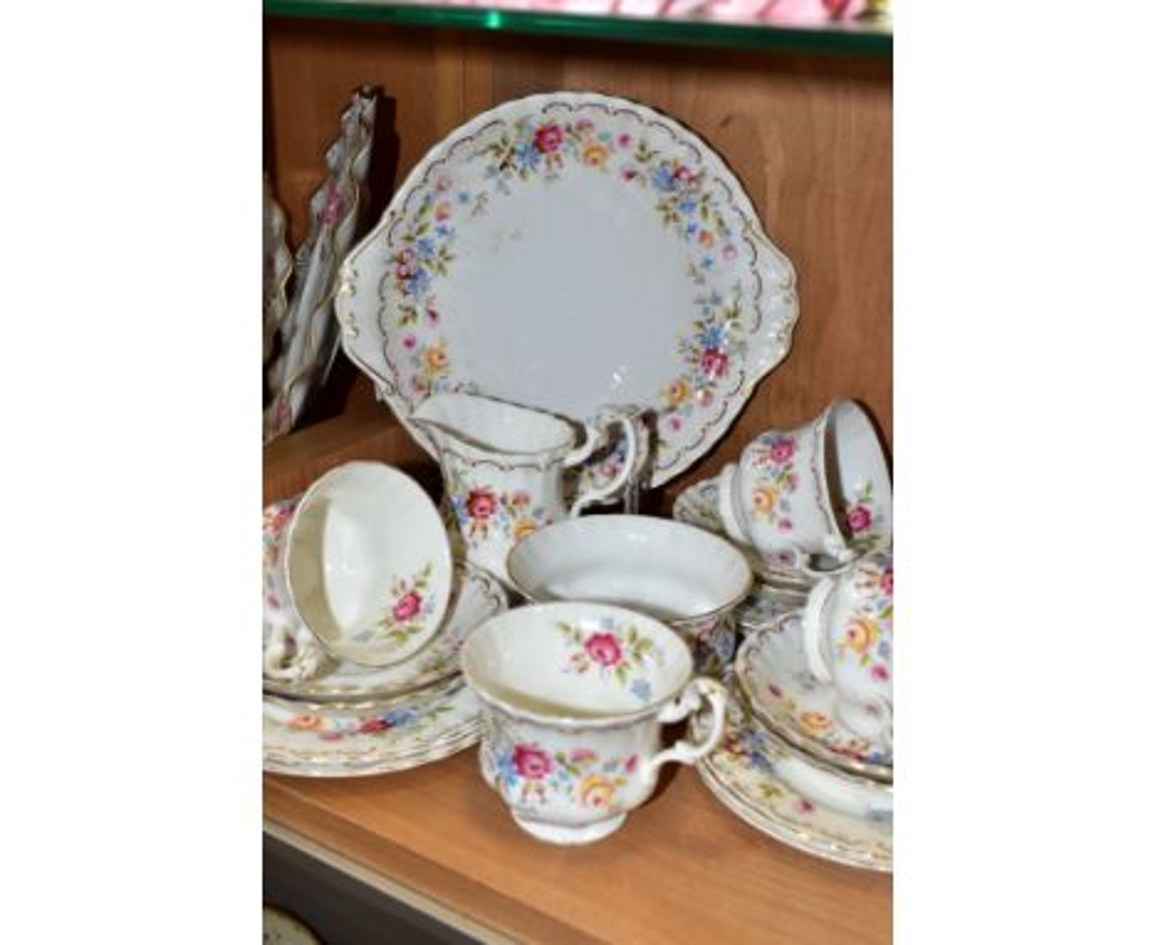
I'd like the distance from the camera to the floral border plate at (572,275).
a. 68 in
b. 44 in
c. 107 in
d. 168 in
b
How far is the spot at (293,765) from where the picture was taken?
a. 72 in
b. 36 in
b
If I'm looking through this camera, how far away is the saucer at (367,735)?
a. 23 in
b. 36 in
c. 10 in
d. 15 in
b
